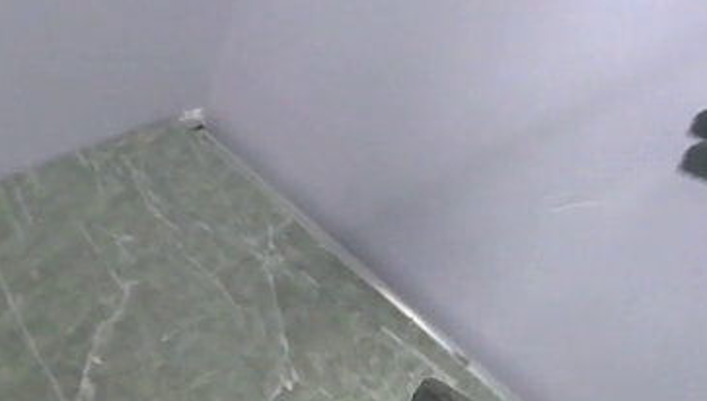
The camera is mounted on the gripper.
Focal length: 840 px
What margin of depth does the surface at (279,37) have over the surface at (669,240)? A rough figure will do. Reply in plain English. Around 7 inches, I think.
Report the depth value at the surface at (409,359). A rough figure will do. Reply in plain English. It's about 37 inches away.
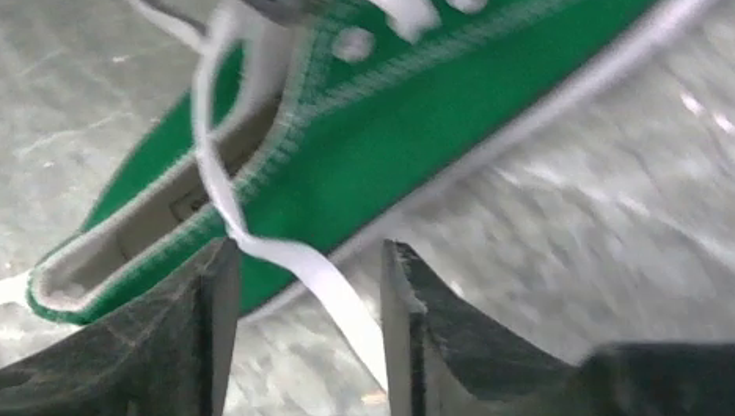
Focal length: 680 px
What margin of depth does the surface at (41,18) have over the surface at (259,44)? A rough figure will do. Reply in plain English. Around 3 inches, I think.
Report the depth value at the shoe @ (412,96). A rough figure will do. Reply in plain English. It's about 7 inches away.
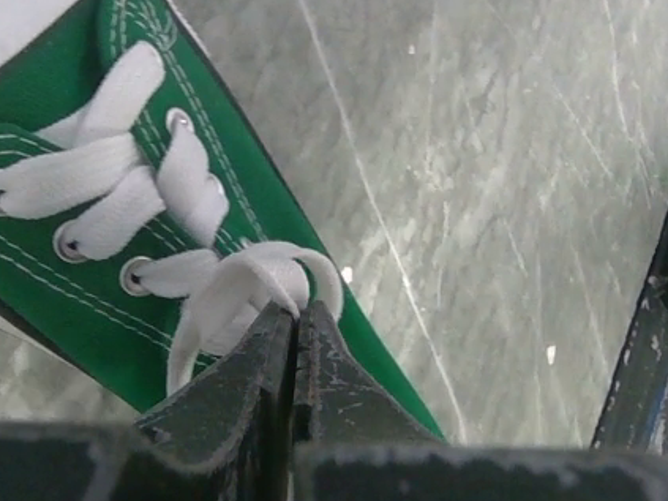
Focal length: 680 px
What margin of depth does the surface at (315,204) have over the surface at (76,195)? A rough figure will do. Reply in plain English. Around 4 inches, I think.
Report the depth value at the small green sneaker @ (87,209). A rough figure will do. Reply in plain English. It's about 5 inches away.
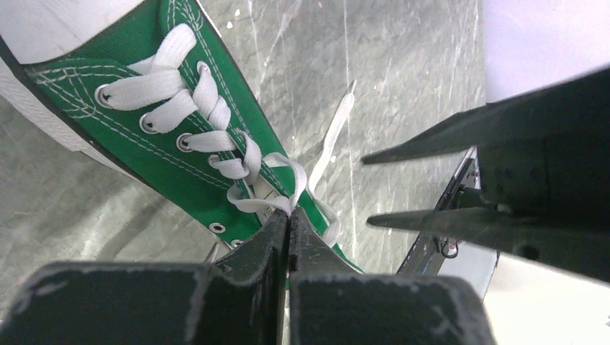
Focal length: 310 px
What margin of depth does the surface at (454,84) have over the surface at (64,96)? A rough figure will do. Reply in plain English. Around 15 inches, I think.
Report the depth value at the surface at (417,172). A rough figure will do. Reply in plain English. It's about 17 inches away.
